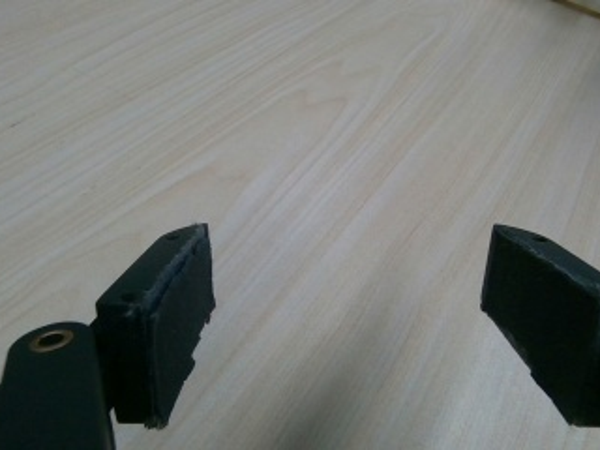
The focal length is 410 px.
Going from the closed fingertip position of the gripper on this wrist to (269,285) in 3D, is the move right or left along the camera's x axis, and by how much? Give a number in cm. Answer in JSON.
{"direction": "left", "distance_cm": 2.5}

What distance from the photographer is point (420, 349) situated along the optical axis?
0.485ft

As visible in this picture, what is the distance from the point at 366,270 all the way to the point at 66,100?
17.4 cm

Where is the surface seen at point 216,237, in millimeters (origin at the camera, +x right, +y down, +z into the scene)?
(-34, 5, 170)

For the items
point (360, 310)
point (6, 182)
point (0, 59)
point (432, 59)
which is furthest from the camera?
point (432, 59)

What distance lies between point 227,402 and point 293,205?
86 millimetres

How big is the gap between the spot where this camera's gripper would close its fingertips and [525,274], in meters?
0.04

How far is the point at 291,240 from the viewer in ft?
0.56

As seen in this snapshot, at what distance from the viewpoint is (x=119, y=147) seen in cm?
19.5

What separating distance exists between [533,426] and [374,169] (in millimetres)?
123

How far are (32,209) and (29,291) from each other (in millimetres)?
39

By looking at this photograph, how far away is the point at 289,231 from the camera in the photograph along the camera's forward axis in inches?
6.85

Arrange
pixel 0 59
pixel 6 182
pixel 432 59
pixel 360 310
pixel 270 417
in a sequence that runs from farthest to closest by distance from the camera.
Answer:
pixel 432 59 > pixel 0 59 > pixel 6 182 > pixel 360 310 > pixel 270 417

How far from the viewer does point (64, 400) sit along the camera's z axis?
0.178 feet

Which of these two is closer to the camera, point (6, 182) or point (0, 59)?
point (6, 182)

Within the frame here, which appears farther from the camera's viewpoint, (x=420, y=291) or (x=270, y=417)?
(x=420, y=291)

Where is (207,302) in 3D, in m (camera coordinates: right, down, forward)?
(-0.022, 0.019, 0.099)

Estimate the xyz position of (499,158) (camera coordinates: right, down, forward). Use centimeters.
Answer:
(10.6, -3.5, 21.2)

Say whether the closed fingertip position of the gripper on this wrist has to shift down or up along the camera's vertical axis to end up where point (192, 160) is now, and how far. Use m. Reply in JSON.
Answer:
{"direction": "up", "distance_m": 0.038}

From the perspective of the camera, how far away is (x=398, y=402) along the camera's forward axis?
0.448ft

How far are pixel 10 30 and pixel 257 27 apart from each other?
0.473 feet

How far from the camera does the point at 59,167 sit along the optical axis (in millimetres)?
185

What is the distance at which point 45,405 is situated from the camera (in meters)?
0.05

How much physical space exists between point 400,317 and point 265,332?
0.05 metres

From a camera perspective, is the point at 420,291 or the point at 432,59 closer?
the point at 420,291

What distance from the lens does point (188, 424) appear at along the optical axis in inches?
5.06

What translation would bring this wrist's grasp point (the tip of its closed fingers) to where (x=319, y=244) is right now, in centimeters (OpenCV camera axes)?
(-0.5, 0.1, 5.8)
